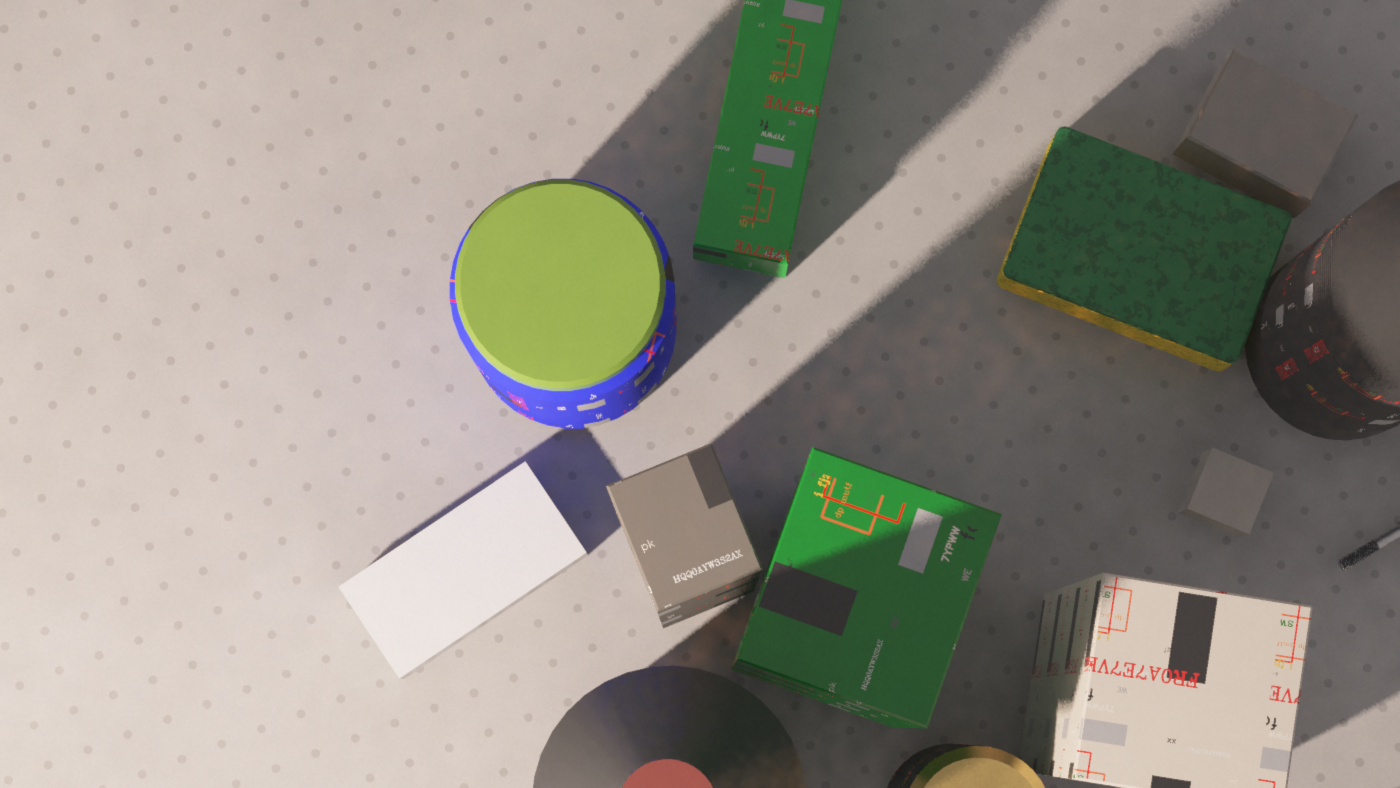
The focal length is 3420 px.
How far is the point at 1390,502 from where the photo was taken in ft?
4.37

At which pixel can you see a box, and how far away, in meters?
[866, 591], 1.124 meters

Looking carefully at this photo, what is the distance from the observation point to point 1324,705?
4.347ft

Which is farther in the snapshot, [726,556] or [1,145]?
[1,145]

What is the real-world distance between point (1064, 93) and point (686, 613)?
263mm

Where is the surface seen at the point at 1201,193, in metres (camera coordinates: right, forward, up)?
(0.191, 1.307, 0.077)

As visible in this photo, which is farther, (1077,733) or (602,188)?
(602,188)

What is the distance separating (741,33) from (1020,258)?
137 millimetres

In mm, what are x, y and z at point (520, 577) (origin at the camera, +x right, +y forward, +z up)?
(-69, 1307, -70)

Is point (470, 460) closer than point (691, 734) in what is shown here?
No

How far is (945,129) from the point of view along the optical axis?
1.35m

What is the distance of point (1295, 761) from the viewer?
1323 mm

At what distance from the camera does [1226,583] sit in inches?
52.34

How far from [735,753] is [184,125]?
0.42 meters

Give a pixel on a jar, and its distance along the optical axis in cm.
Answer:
[565,302], 120.2 cm

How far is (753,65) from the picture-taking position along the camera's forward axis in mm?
1307

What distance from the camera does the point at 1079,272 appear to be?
4.277 ft

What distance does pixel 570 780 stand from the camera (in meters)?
1.07

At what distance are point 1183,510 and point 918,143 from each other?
177 mm
